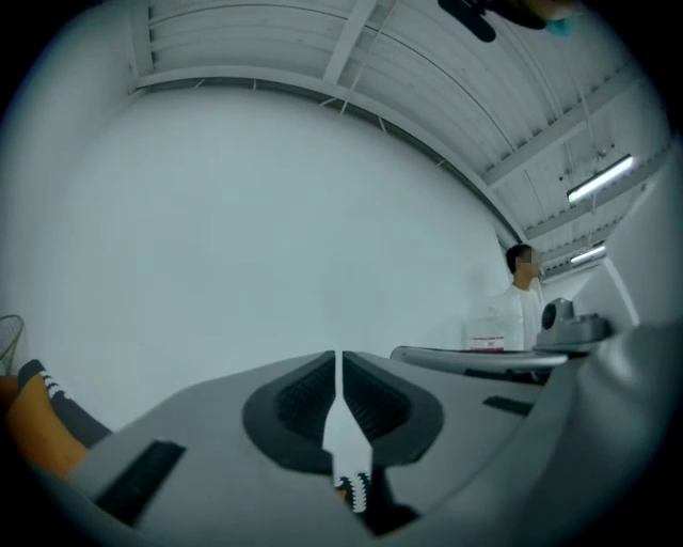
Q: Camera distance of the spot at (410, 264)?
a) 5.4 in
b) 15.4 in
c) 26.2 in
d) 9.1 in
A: c
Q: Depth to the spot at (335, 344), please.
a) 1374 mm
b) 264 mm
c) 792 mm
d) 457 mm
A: d
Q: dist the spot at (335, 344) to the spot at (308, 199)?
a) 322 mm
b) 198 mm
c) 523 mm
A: c
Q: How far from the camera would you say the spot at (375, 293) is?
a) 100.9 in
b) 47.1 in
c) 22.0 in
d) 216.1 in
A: c
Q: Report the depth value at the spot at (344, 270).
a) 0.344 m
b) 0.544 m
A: b
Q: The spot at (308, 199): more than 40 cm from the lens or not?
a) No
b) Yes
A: b
